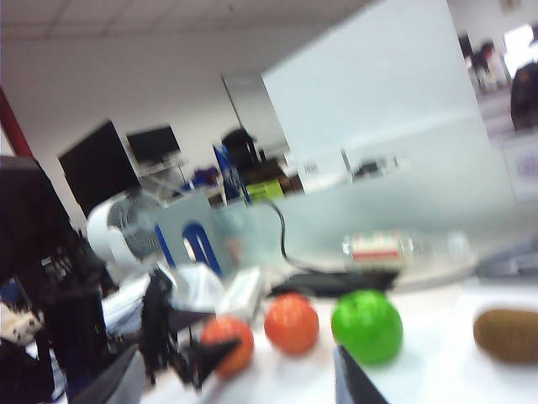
Query: Along the gripper's pointing direction, would the kiwi seen at [505, 332] lie beyond a 0.4 m advance?
(A) Yes (B) No
Result: B
Query: sideways move needed to align with the kiwi seen at [505, 332]?
(A) 0.216 m to the right (B) 0.216 m to the left
Result: A
